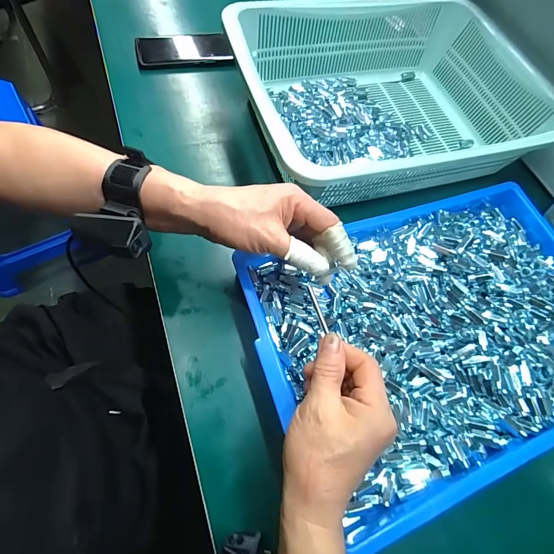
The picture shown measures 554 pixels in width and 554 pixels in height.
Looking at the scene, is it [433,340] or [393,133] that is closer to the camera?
[433,340]

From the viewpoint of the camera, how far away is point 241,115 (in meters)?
0.521

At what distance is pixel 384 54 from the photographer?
0.577 meters

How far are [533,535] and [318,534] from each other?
317 mm

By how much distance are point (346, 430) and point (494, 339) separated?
22.3 centimetres

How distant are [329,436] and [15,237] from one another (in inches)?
49.79

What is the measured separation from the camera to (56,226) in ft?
3.707

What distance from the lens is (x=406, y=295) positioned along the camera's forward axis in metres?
0.390

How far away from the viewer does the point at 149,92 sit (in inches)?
20.42

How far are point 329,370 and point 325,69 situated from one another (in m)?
0.514

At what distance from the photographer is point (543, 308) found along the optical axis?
38.5 cm

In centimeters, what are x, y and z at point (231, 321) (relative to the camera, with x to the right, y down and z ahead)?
(-5.2, 4.9, 39.5)

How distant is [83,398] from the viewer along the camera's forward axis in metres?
0.436

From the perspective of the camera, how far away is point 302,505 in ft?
0.811

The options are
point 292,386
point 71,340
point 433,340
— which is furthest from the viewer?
point 71,340

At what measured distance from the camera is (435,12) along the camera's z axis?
0.536m

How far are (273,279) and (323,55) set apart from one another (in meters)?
0.397

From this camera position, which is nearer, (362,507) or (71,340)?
(362,507)

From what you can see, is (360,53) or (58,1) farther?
(58,1)

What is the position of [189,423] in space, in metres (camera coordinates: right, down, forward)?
(-0.086, 0.143, 0.349)

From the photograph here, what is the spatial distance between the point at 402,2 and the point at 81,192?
55.5 cm

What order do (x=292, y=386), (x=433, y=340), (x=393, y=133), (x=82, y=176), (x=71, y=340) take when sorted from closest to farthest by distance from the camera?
1. (x=82, y=176)
2. (x=292, y=386)
3. (x=433, y=340)
4. (x=71, y=340)
5. (x=393, y=133)

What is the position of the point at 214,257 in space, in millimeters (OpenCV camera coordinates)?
(-77, -25, 420)
